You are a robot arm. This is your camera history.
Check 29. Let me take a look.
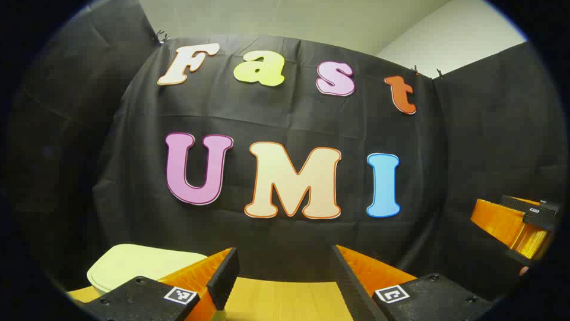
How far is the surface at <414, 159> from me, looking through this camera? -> ~0.693 m.
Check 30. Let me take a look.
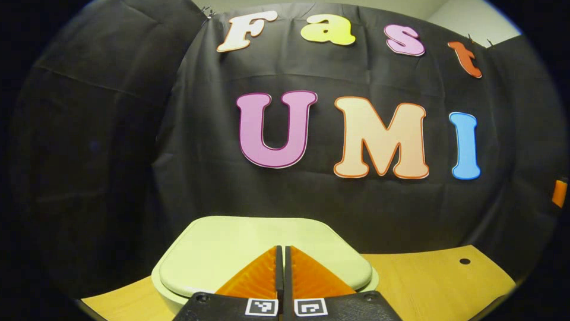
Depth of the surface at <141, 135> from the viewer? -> ~0.579 m.
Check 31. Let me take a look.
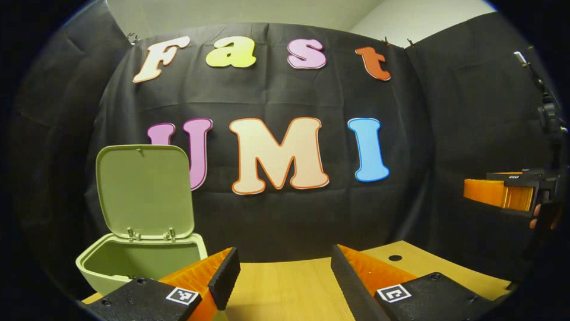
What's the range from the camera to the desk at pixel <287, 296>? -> ~0.402 m.
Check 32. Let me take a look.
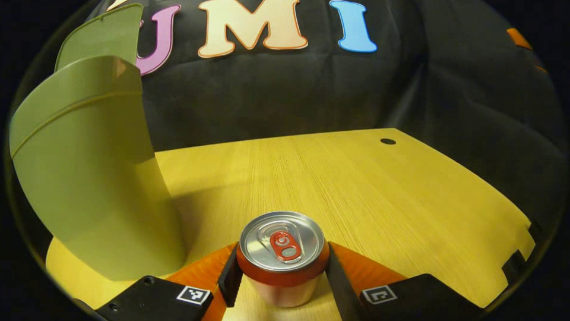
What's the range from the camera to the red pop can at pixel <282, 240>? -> ~0.113 m.
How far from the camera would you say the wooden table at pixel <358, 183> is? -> ~0.367 m.
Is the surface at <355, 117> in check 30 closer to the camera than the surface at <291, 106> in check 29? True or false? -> True.
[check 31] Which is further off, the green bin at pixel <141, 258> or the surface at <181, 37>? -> The surface at <181, 37>.
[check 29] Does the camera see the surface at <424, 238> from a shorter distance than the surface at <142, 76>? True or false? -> True.
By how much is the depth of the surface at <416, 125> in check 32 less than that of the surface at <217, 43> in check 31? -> 0.092 m.
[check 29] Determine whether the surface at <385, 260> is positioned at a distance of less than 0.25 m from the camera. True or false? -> False.
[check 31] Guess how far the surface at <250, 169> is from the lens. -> ~0.654 m.
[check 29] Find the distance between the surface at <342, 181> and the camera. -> ~0.674 m.
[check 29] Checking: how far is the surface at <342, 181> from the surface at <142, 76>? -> ~1.103 m.
